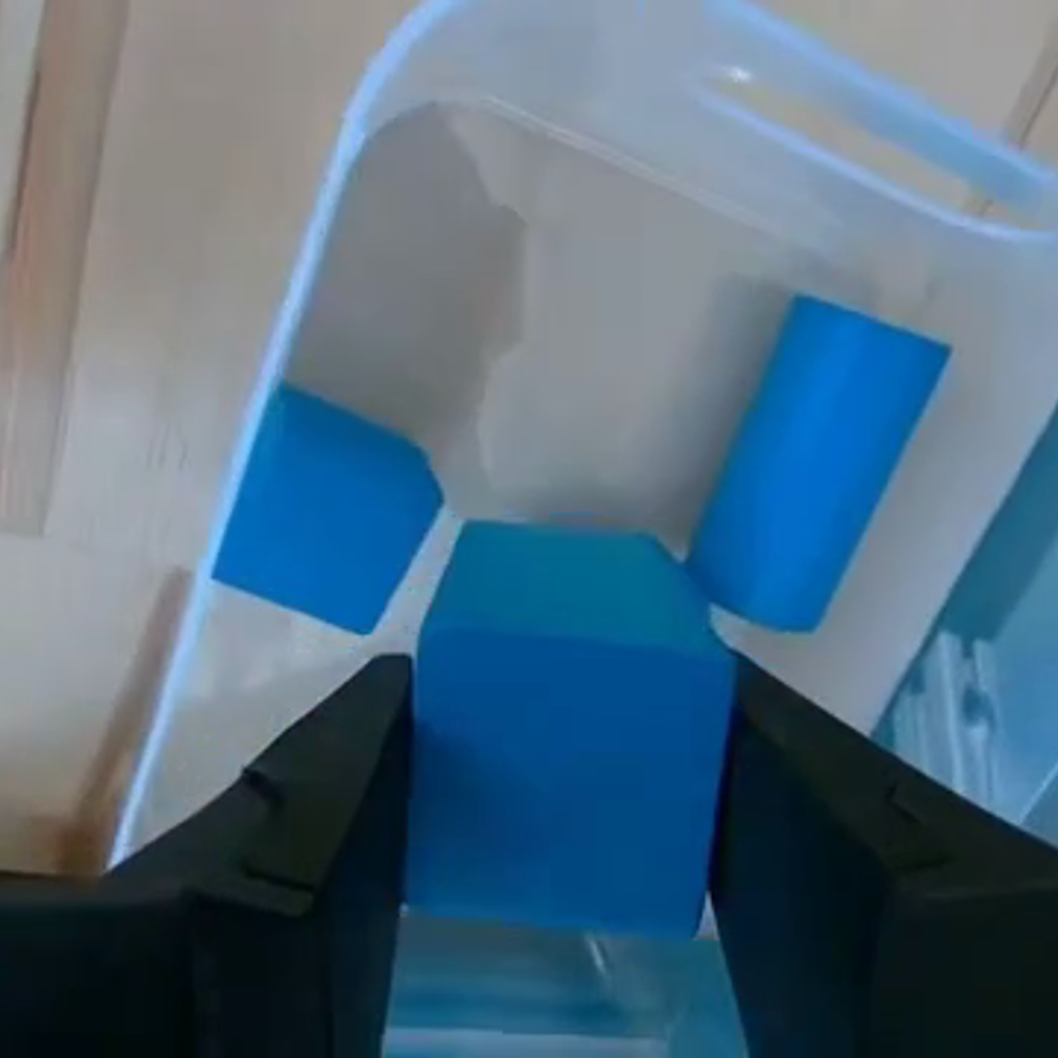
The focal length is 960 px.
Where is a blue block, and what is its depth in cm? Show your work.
Position in the image: (577, 665)
Edges: (415, 714), (725, 742)
Size in the image = sqrt((725 - 415)^2 + (742 - 714)^2) = 311 px
Physical size ≈ 2.9 cm
Depth = focal length * physical size / size in the image = 960 * 2.9 / 311 = 9.0 cm
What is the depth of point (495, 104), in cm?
17.0
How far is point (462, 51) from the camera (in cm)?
16.5
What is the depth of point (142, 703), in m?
0.20
